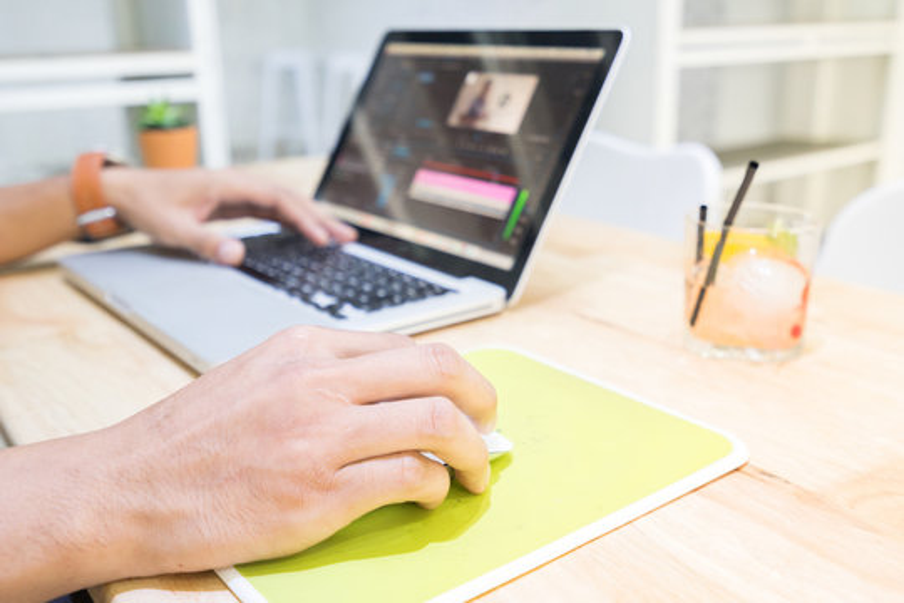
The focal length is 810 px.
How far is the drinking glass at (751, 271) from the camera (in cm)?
67.0
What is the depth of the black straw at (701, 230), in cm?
68.8
